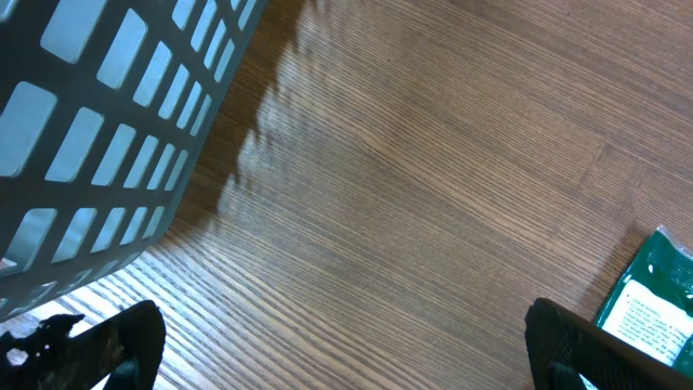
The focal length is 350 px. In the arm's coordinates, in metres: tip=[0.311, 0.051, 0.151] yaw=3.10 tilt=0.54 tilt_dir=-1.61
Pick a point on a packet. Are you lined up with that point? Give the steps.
Packet: at (645, 313)
Spot straight below the gripper: (345, 261)
Error right in the image ≈ 0.222 m
Error up in the image ≈ -0.036 m
Image right, in the arm's axes = (cos(yaw), sin(yaw)) = (cos(3.10), sin(3.10)) = (-0.999, 0.042)
Image up, in the arm's axes = (-sin(yaw), cos(yaw)) = (-0.042, -0.999)
Move = error right * image right + error up * image up = 0.222 * (-0.999, 0.042) + (-0.036) * (-0.042, -0.999) = (-0.220, 0.045) m
Target = tip + move = (0.311, 0.051) + (-0.220, 0.045) = (0.091, 0.096) m
Distance to move = sqrt((-0.220)^2 + 0.045^2) = 0.225 m
Lined up (within 0.02 m)? 0.225 >= 0.02, so no
